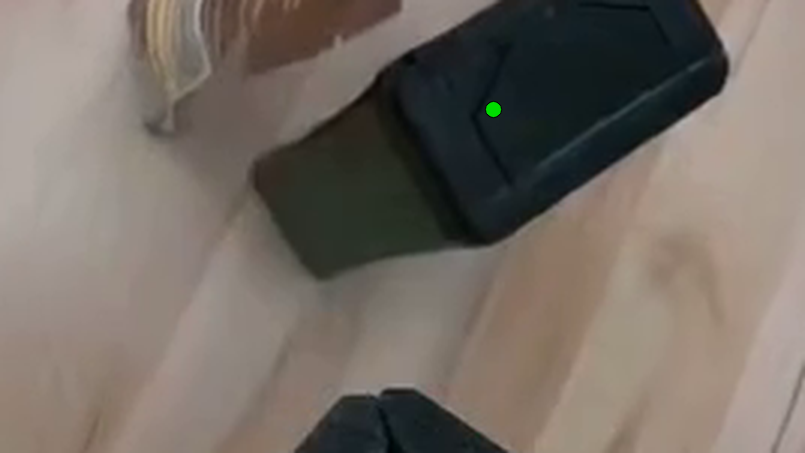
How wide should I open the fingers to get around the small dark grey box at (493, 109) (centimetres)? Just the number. 3
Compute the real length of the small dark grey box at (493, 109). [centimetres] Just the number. 10
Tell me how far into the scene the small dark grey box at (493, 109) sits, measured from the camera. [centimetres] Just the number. 15
